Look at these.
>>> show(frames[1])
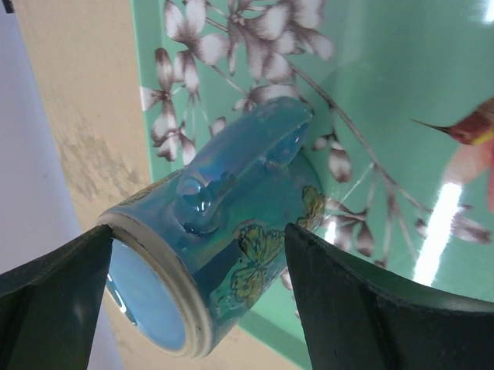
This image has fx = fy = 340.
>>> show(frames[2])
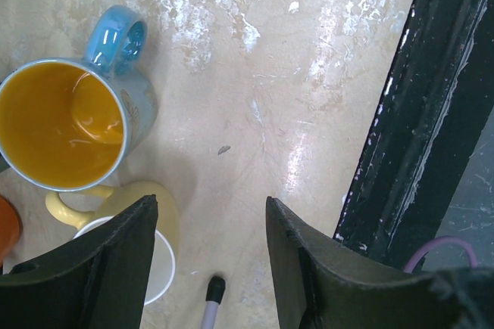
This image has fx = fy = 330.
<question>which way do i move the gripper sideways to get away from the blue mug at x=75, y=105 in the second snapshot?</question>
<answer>Right.</answer>
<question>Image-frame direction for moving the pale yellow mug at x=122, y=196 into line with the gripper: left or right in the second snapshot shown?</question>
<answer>Right.</answer>
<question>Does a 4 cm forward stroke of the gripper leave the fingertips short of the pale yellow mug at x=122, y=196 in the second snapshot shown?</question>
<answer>Yep.</answer>
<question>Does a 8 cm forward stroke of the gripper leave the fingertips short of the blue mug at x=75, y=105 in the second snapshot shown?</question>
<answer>Yep.</answer>
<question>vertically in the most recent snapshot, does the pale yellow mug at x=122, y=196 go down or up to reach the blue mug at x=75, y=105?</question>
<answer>Up.</answer>
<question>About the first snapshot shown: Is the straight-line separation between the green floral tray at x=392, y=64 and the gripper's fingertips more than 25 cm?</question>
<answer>Nope.</answer>
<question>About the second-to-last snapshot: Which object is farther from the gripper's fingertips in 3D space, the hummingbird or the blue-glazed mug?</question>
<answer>The hummingbird.</answer>
